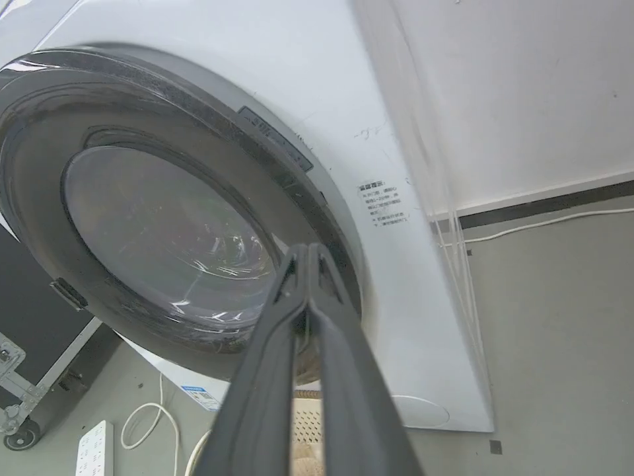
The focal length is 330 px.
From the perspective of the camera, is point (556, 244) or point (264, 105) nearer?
point (264, 105)

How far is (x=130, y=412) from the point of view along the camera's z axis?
930 millimetres

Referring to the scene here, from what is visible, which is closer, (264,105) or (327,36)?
(327,36)

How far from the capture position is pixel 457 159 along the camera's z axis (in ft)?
2.615

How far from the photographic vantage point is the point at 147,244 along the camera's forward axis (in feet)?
1.519

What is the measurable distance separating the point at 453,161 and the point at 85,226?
772 mm

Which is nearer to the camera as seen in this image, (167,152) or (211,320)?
(167,152)

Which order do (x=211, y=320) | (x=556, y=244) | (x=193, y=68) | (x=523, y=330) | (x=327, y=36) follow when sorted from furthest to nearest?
(x=556, y=244) → (x=523, y=330) → (x=211, y=320) → (x=193, y=68) → (x=327, y=36)

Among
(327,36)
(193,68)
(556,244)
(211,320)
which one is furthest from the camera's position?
(556,244)

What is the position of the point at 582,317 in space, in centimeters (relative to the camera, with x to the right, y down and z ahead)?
(48.8, 14.5, 60.8)

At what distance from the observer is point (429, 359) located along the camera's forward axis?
1.351 feet

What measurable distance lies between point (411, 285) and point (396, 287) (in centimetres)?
1.5

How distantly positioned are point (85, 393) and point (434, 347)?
50.67 inches

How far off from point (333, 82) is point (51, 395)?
161.8 cm

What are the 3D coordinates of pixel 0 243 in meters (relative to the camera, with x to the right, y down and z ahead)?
(-0.968, 0.018, 0.916)

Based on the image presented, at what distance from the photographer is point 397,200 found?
27.8cm

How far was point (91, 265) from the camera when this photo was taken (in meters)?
0.467

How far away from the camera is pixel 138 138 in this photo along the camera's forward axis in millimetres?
266

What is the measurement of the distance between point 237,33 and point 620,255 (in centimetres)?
82.1

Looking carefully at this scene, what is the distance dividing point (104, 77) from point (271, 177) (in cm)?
14.2

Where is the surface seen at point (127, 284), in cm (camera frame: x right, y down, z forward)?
(-29.7, 7.3, 49.3)

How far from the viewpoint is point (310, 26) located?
0.211 metres

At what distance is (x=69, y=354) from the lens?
3.416 feet
